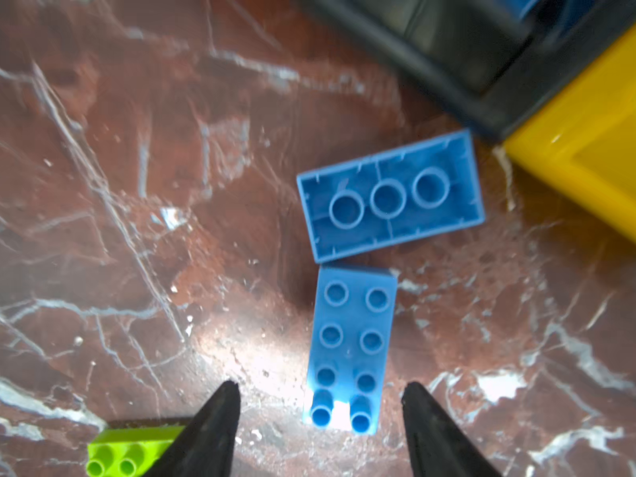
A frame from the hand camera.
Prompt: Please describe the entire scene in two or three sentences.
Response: Several toy building bricks lie on a reddish-brown, marble-like surface with pale veins, including two blue ones near the centre and a green one at the lower left. A black and yellow object occupies the upper right corner, with something blue visible at the top edge. Two dark gripper fingers extend into view from the bottom of the picture.

Prompt: Is the spot at pixel [143, 106] or the flipped blue brick at pixel [390, 194] the nearer one? Tell me briefly.
Response: The flipped blue brick at pixel [390, 194] is nearer.

Prompt: What's the distance from my viewpoint to the studs-up blue brick at pixel [352, 347] (centimeters)? Tell me briefly.
Response: 10.9 cm, roughly.

Prompt: Give me the direct distance from the flipped blue brick at pixel [390, 194] to the studs-up blue brick at pixel [352, 347]. Report lengths in centimeters. Tell me briefly.
Response: ~5.9 cm

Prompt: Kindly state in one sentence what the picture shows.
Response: The picture shows a gripper's dark fingers above a veined reddish-brown surface on which blue and green toy bricks lie near a black and yellow object.

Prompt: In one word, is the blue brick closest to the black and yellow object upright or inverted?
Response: Inverted

Prompt: How far is the spot at pixel [406, 112] from me, looking through this camera (centimeters)? Tell me briefly.
Response: Around 11.9 cm.

